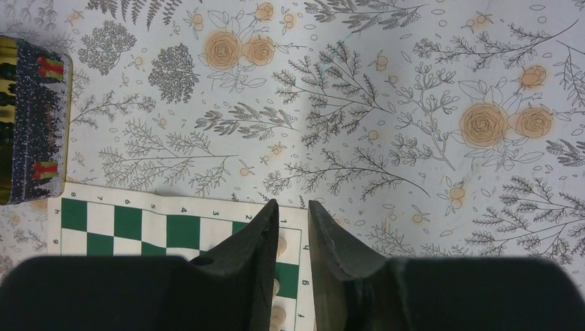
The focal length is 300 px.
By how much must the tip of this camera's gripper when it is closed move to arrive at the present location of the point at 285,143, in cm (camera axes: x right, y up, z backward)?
(-0.9, 4.4, -15.1)

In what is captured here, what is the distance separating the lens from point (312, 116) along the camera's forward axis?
0.964 ft

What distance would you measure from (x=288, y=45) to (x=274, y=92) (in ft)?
0.153

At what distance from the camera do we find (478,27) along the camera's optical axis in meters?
0.261

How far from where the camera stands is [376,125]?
283 millimetres

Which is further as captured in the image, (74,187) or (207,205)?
(74,187)

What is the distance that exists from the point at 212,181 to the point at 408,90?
21.5 centimetres

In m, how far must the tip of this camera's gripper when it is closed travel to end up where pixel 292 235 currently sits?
0.163

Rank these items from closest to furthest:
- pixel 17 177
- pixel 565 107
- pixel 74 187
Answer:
pixel 565 107, pixel 17 177, pixel 74 187

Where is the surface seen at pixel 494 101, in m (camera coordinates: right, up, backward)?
(0.177, 0.060, -0.263)

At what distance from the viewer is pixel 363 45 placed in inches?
11.04

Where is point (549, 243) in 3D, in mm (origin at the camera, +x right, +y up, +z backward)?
(226, -67, -262)

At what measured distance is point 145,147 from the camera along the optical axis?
1.084ft

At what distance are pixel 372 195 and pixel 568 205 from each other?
16.7 cm

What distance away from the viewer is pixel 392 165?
283 mm

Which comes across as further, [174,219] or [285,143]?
[174,219]

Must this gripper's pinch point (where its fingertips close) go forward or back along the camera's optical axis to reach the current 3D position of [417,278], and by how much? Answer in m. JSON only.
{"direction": "back", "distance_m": 0.118}

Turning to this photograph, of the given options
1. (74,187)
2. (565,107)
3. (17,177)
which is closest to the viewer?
(565,107)

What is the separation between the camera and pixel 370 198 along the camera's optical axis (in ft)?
0.947

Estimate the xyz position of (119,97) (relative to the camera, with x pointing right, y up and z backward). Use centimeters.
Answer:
(-19.8, 8.0, -33.2)

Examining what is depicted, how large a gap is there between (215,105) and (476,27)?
0.839 ft

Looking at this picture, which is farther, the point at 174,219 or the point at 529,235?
the point at 174,219

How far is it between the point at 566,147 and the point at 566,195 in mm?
41

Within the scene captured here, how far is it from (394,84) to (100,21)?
32.7cm

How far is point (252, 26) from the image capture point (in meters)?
0.299

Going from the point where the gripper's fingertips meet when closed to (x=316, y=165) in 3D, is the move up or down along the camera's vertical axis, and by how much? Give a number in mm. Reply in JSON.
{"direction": "up", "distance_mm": 21}

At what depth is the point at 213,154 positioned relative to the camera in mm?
316
